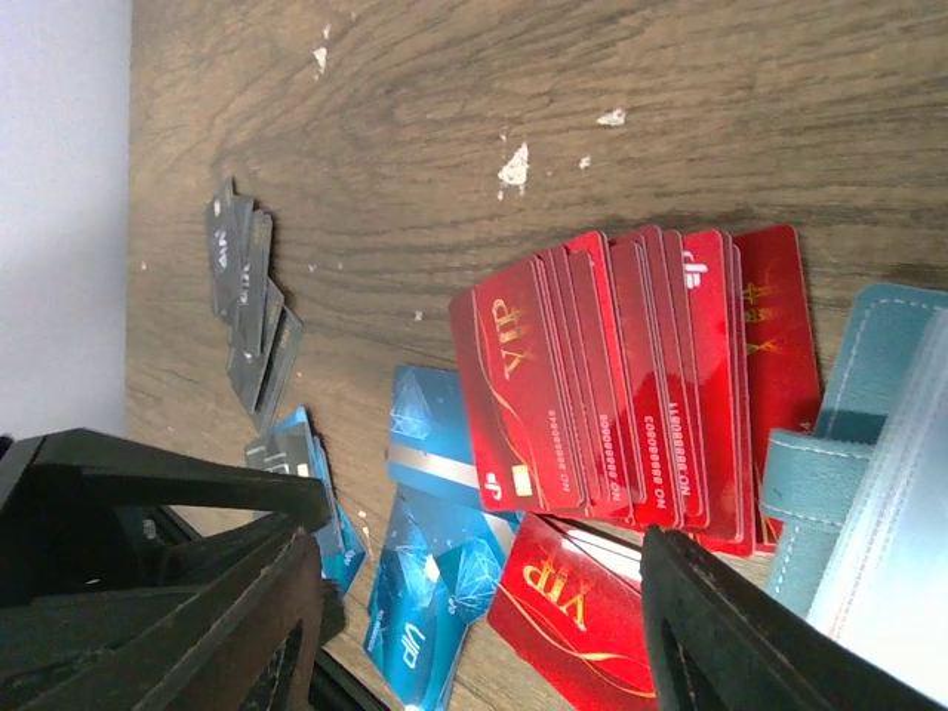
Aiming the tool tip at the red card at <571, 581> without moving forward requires 3.2 centimetres right and 8.5 centimetres down.
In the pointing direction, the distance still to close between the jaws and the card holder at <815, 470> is 3.8 centimetres.
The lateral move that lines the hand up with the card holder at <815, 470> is 7.8 centimetres right.
